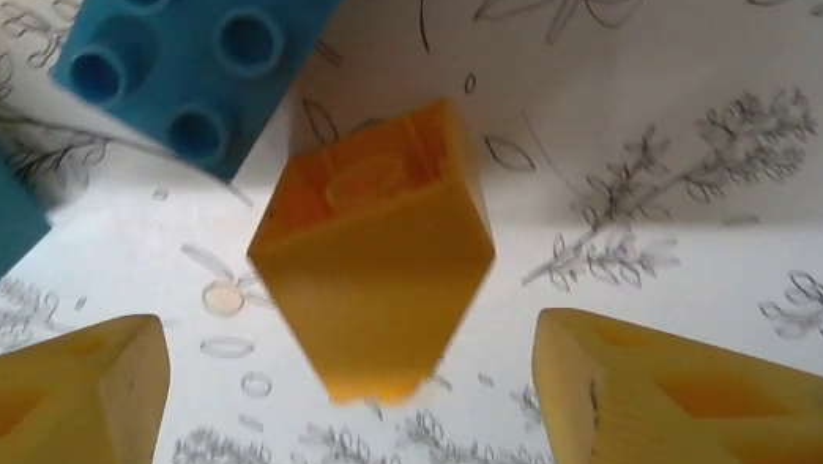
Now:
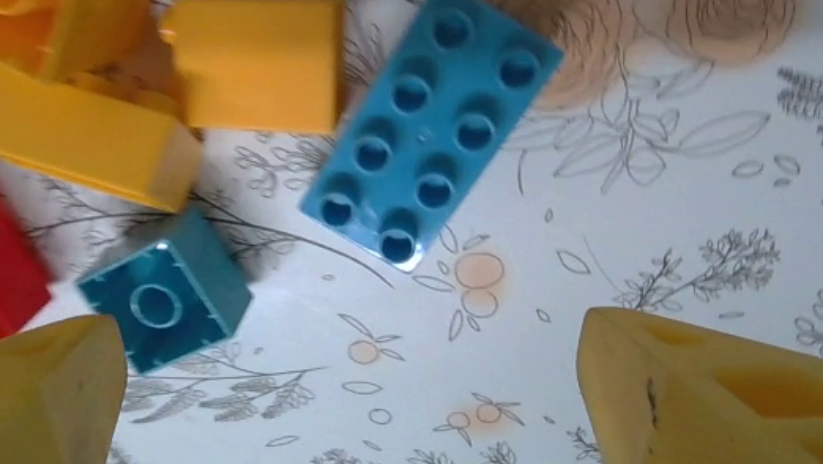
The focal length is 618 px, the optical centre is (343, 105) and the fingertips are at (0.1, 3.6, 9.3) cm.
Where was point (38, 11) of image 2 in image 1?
out of view
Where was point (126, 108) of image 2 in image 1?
out of view
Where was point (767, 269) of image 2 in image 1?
[796, 149]
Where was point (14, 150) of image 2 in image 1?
out of view
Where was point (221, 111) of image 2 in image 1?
out of view
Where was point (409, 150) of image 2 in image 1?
out of view
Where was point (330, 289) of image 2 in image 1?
[165, 212]
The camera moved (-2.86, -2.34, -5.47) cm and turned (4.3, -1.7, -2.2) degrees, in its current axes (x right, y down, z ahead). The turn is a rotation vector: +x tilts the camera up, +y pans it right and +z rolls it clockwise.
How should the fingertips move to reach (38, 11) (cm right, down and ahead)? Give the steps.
Match in image 1: out of view, so can't triangulate
Estimated depth ~ 12.4 cm
Right of the camera = (x - centre x) * depth / focal length = (38 - 343) * 12.4 / 618 = -6.1 cm
Down from the camera = (y - centre y) * depth / focal length = (11 - 105) * 12.4 / 618 = -1.9 cm
From the fingertips = (right, down, depth) - fingertips = (-6.1, -1.9, 12.4) - (0.1, 3.6, 9.3) = (-6.2, -5.5, 3.1) cm
Would closing now pinch that exact spot? no
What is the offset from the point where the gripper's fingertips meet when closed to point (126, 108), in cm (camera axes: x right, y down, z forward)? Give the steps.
Match in image 1: out of view, so can't triangulate
Estimated depth ~ 13.8 cm
Right of the camera = (x - centre x) * depth / focal length = (126 - 343) * 13.8 / 618 = -4.8 cm
Down from the camera = (y - centre y) * depth / focal length = (108 - 105) * 13.8 / 618 = 0.1 cm
From the fingertips = (right, down, depth) - fingertips = (-4.8, 0.1, 13.8) - (0.1, 3.6, 9.3) = (-4.9, -3.5, 4.5) cm
Would closing now pinch that exact spot? no
